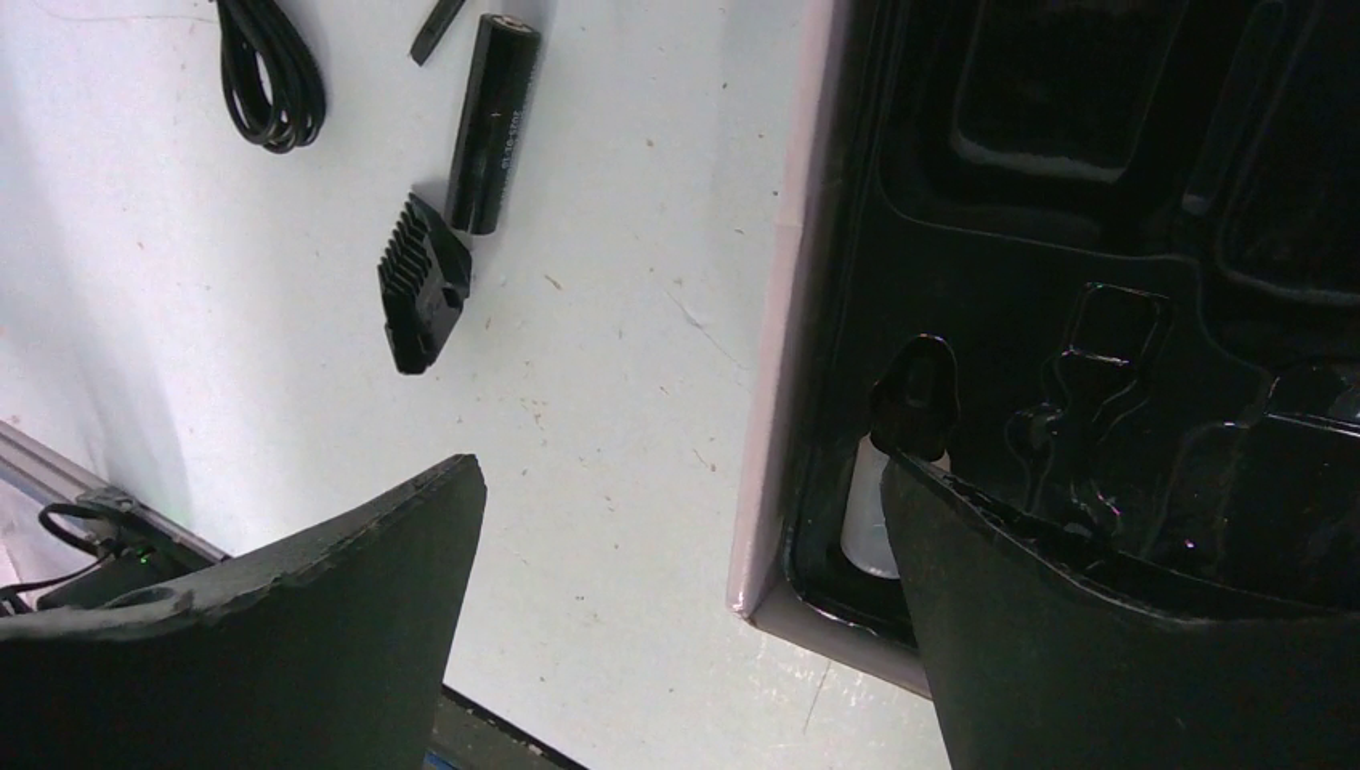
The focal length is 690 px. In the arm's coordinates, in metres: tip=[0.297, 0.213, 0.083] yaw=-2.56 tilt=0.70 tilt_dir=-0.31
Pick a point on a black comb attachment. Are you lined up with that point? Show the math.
Black comb attachment: at (427, 260)
Going straight down, the gripper lands at: (795, 370)
Error right in the image ~ -0.140 m
Error up in the image ~ 0.024 m
Image right, in the arm's axes = (cos(yaw), sin(yaw)) = (cos(-2.56), sin(-2.56)) = (-0.836, -0.549)
Image up, in the arm's axes = (-sin(yaw), cos(yaw)) = (0.549, -0.836)
Move = error right * image right + error up * image up = -0.140 * (-0.836, -0.549) + 0.024 * (0.549, -0.836) = (0.130, 0.057) m
New position = tip + move = (0.297, 0.213) + (0.130, 0.057) = (0.427, 0.270) m
Length of the move = sqrt(0.130**2 + 0.057**2) = 0.142 m
Lined up (within 0.02 m)? 0.142 >= 0.02, so no
